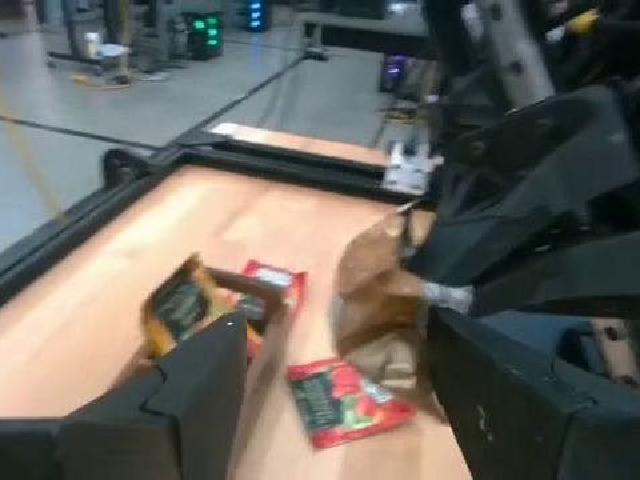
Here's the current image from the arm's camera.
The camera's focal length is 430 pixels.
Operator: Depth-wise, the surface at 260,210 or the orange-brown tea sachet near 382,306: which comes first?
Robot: The orange-brown tea sachet near 382,306
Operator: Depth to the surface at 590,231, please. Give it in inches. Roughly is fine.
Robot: About 6 in
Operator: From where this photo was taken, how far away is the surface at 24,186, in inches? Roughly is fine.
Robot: About 80 in
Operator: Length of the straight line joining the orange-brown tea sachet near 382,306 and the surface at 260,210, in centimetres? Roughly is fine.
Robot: About 40 cm
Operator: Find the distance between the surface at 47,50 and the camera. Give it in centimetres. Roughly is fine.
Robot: About 405 cm
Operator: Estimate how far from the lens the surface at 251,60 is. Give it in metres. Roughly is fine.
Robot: About 4.46 m
